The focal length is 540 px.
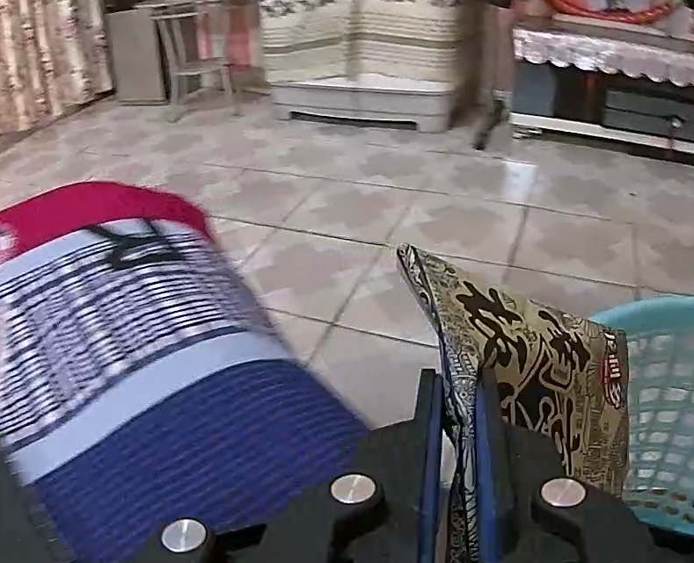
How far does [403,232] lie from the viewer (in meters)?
1.346

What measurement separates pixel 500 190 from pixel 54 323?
4.500 feet

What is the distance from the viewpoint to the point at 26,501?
0.665 ft

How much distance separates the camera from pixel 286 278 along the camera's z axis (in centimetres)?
121.8

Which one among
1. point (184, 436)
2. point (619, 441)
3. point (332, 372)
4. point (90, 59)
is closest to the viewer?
point (619, 441)

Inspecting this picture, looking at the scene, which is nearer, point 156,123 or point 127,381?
point 127,381

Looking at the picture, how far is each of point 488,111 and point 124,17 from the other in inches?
71.56

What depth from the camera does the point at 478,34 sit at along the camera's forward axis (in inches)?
71.83

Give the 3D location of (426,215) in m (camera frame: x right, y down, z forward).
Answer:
(0.205, -0.173, 1.405)

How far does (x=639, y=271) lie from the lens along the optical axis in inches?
44.33

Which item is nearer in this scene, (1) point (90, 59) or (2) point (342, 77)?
(2) point (342, 77)

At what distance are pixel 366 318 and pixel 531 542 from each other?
1.022m

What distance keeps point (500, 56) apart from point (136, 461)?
200.5 cm

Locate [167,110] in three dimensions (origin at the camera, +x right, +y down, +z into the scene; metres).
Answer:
(-0.863, -0.773, 2.359)

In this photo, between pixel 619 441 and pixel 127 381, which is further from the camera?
pixel 127 381

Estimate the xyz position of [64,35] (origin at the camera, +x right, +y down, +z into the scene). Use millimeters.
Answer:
(-1481, -1174, 2266)

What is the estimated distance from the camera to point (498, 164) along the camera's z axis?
1.633m

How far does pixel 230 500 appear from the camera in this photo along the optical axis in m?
0.217

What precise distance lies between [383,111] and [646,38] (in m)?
0.995

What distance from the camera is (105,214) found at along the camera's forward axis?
40.8 centimetres

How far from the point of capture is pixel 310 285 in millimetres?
1190

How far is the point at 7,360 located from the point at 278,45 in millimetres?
1850

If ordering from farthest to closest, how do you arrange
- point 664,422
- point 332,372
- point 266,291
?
point 266,291 > point 332,372 > point 664,422
